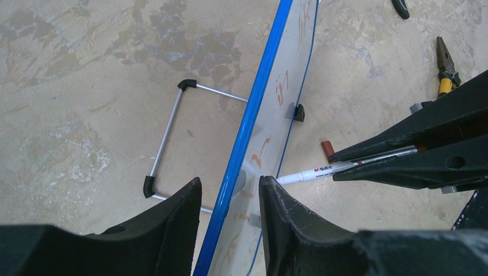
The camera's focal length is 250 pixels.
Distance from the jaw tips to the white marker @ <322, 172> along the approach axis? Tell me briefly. Something like 3.6 cm.
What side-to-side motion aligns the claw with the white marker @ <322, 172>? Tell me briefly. Best guess: 7.0 cm right.
